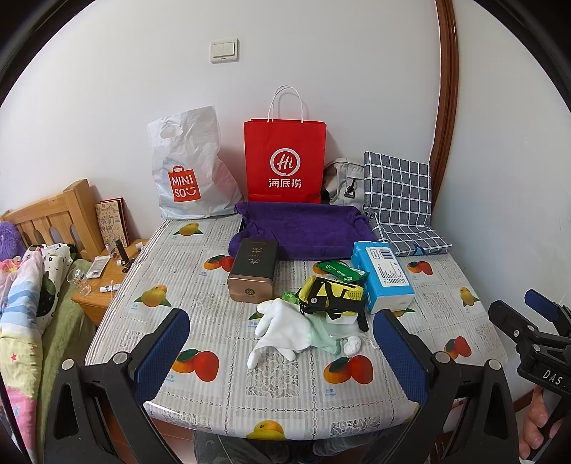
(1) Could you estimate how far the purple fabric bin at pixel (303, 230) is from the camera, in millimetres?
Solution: approx. 590 mm
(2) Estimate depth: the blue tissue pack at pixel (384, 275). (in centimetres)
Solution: approx. 38.9 cm
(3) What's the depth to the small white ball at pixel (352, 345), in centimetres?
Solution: approx. 31.4 cm
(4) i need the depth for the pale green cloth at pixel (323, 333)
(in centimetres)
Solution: approx. 33.2 cm
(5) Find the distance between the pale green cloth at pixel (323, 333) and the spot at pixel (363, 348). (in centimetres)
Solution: approx. 8.0 cm
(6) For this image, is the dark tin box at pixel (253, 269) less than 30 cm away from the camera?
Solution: no
